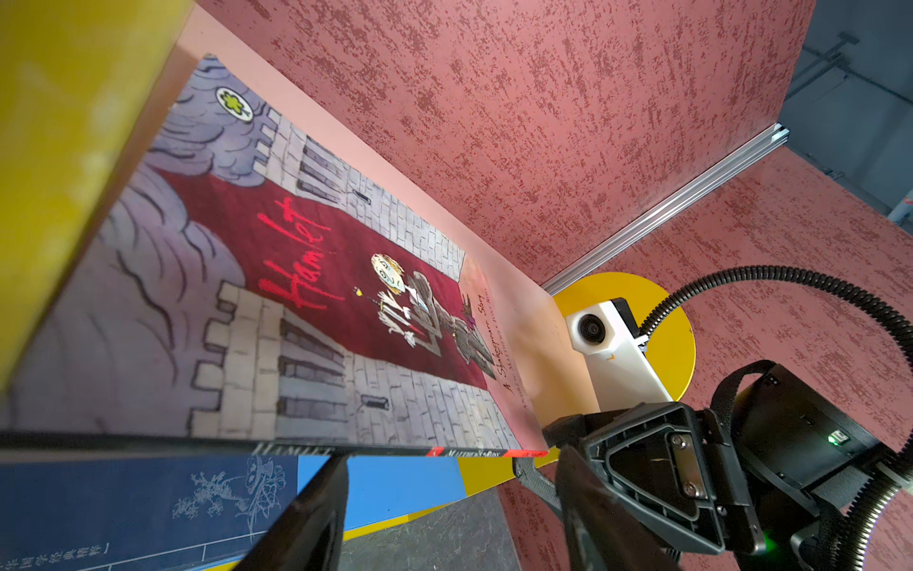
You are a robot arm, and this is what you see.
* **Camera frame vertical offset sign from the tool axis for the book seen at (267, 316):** Up.
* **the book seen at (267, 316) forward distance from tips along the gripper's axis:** 1.9 cm.
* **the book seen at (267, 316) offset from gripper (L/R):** Left 5.3 cm.
